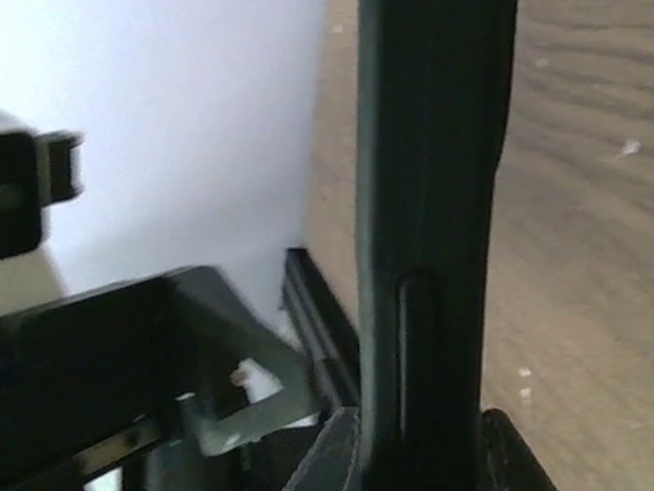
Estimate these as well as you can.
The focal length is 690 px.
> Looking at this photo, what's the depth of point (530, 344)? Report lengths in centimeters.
Relative to the camera, point (530, 344) sits at a depth of 28.0 cm.
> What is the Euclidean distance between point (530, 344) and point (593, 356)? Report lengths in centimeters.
Measured point to point, point (530, 344) and point (593, 356) are 4.3 cm apart.
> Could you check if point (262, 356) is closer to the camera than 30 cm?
yes
